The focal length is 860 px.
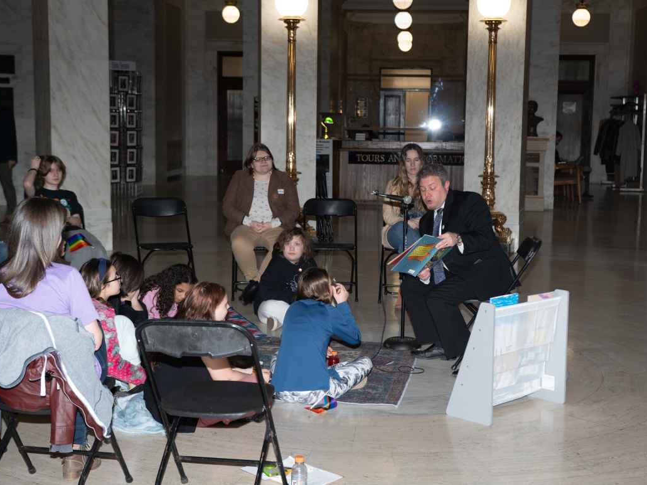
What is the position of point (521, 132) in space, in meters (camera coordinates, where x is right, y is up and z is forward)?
(2.31, 1.28, 9.98)

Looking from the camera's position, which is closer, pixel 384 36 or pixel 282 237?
pixel 282 237

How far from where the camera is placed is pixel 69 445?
3193 mm

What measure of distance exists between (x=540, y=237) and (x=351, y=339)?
22.6ft

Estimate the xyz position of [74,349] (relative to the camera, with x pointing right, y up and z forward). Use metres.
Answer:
(-0.89, -0.38, 3.09)

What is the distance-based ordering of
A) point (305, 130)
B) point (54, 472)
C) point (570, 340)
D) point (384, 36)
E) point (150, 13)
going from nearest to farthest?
point (54, 472) → point (570, 340) → point (305, 130) → point (150, 13) → point (384, 36)

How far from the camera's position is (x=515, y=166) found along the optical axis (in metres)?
9.96

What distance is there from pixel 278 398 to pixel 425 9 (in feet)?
55.4

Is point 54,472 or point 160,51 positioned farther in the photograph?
point 160,51

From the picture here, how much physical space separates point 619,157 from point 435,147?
6422 mm

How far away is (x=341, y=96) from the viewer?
2039 cm

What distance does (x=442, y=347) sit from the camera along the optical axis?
5.38 m

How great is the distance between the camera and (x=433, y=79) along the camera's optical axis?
72.5 ft

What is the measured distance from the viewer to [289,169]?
9287mm

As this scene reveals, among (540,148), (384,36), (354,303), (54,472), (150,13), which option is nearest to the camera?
(54,472)

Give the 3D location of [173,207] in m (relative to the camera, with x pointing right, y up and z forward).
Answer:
(-1.31, 0.31, 7.48)

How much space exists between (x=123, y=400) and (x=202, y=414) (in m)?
1.10

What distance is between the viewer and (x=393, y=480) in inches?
138

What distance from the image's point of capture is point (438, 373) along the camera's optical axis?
5042 millimetres

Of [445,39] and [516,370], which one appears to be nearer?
[516,370]

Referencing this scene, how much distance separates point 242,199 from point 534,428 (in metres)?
3.78

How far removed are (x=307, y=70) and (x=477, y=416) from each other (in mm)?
7076

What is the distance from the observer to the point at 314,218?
35.4 ft
